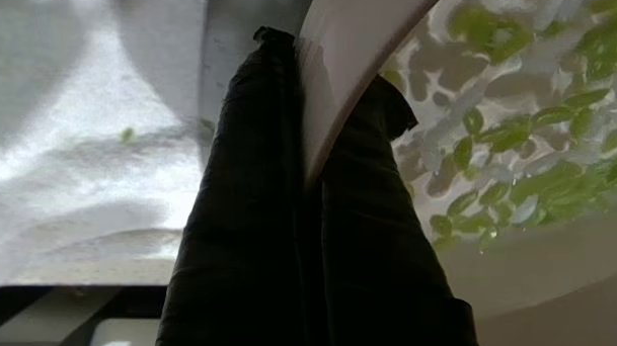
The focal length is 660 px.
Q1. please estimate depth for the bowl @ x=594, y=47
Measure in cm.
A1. 15.5 cm.

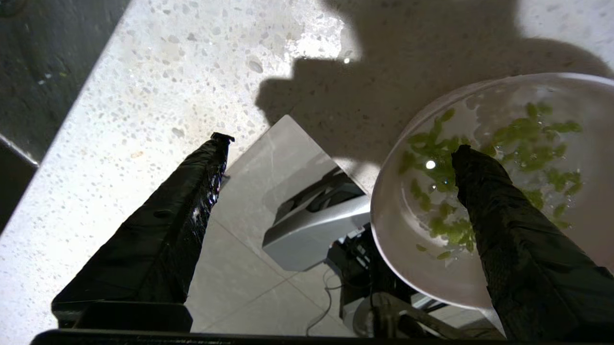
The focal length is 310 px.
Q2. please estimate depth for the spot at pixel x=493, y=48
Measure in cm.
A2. 14.8 cm.

